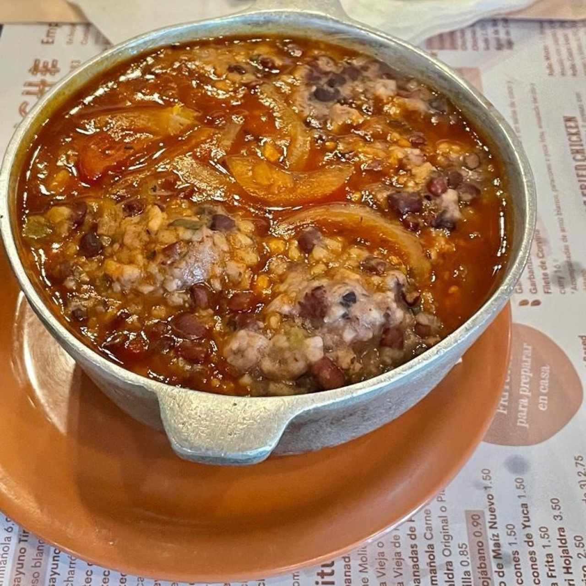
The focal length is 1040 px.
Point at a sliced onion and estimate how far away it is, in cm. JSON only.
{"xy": [369, 231], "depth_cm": 32.5}
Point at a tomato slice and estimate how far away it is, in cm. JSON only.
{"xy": [101, 156], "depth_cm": 33.8}
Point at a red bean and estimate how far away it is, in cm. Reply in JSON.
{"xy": [188, 326], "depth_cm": 30.5}
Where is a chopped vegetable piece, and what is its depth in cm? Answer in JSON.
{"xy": [286, 181], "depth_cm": 33.2}
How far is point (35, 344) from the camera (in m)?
0.355
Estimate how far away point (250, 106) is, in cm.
35.4
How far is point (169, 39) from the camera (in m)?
0.362
